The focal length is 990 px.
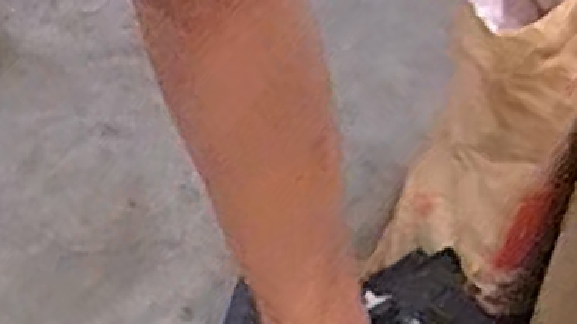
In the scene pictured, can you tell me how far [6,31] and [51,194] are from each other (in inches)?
13.65

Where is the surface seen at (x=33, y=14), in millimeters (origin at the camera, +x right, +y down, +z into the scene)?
(-452, -260, 1712)

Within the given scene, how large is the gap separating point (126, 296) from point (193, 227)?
0.144 metres

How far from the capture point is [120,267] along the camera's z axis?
1443mm

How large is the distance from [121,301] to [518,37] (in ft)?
2.227

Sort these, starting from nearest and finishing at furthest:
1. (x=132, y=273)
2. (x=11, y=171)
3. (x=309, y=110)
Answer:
(x=309, y=110) < (x=132, y=273) < (x=11, y=171)

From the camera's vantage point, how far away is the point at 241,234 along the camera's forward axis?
40.2 centimetres

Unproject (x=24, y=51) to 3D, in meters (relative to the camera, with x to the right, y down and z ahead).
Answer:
(-0.463, -0.192, 1.695)

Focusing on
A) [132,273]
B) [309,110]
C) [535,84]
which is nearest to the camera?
[309,110]

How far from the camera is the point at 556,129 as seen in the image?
1079 millimetres

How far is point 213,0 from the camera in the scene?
1.192 ft

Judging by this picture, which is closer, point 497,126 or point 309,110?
point 309,110

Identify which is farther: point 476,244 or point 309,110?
point 476,244

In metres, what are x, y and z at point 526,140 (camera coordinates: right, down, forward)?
(0.256, -0.025, 1.105)

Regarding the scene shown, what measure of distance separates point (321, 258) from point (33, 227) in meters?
1.179

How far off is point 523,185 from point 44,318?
68.5 cm

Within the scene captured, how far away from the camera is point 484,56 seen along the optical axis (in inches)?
42.16

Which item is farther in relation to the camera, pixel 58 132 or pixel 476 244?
pixel 58 132

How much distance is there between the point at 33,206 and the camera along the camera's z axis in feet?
5.012

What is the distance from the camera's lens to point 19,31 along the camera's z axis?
67.48 inches

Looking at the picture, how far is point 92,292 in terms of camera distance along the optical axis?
142.2 centimetres

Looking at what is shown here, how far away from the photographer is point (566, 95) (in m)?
1.056

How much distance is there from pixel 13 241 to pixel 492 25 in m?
0.816
